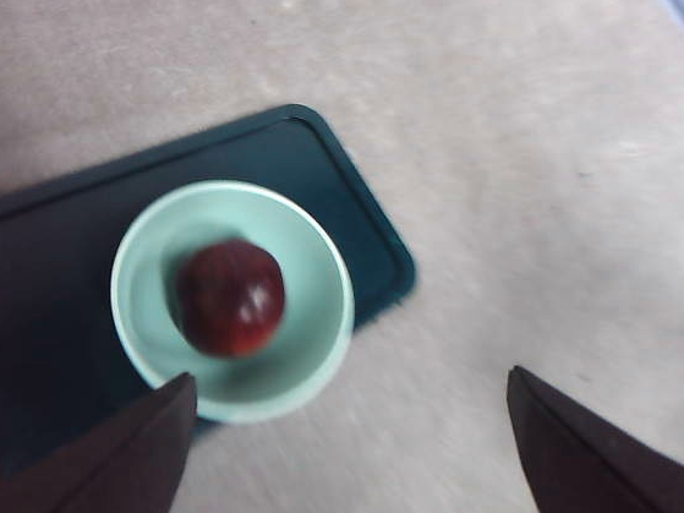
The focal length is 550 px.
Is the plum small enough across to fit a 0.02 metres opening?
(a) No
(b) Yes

a

